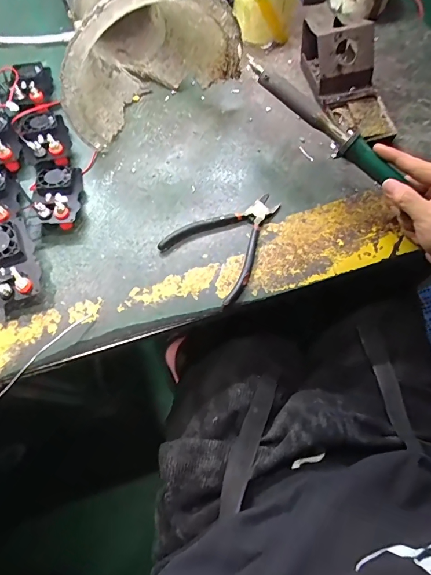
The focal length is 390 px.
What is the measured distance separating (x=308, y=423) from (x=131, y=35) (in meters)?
0.575

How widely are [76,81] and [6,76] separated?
183 millimetres

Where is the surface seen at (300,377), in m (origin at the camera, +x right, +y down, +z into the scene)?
(0.110, 0.116, 0.502)

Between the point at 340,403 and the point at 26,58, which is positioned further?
the point at 26,58

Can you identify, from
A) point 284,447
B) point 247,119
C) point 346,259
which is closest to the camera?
point 284,447

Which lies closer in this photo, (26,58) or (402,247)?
(402,247)

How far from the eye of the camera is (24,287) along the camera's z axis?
41.5 centimetres

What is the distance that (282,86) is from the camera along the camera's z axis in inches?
16.70

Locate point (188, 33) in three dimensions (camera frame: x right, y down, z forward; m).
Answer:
(-0.033, -0.312, 0.477)

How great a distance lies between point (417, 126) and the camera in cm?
51.5

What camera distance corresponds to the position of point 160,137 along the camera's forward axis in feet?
1.659

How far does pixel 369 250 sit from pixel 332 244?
43 millimetres

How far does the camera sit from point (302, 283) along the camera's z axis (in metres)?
0.440

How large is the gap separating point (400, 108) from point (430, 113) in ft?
0.130

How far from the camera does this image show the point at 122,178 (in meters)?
0.491

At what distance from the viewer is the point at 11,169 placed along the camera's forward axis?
48.4 cm

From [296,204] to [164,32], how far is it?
28.5cm

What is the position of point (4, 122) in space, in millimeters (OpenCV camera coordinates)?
(-271, -212, 498)

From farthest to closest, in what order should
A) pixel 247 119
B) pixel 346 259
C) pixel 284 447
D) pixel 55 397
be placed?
1. pixel 55 397
2. pixel 247 119
3. pixel 346 259
4. pixel 284 447

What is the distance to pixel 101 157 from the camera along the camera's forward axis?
0.500 metres

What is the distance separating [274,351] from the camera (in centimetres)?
50.9

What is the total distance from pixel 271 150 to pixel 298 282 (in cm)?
18.1

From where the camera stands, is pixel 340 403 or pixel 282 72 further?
pixel 282 72
